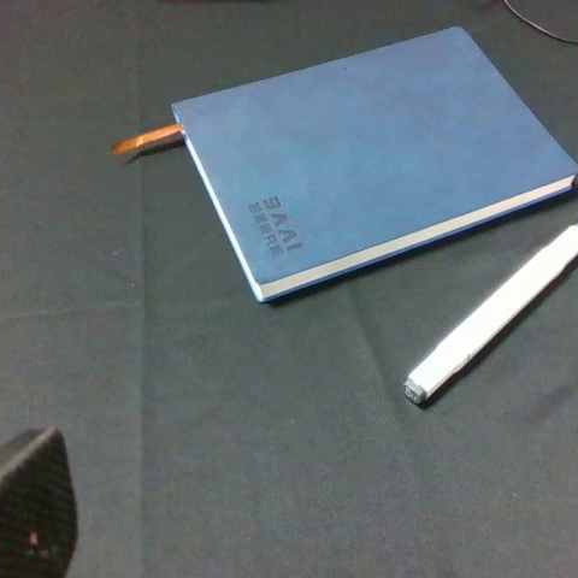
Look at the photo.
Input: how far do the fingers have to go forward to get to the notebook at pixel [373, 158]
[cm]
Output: about 33.2 centimetres
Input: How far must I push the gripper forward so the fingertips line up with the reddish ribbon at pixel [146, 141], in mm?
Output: about 351 millimetres
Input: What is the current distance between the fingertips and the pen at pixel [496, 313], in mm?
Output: about 282 millimetres
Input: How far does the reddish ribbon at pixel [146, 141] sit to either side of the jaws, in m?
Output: left 0.123 metres
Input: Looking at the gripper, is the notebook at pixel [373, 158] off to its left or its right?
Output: right
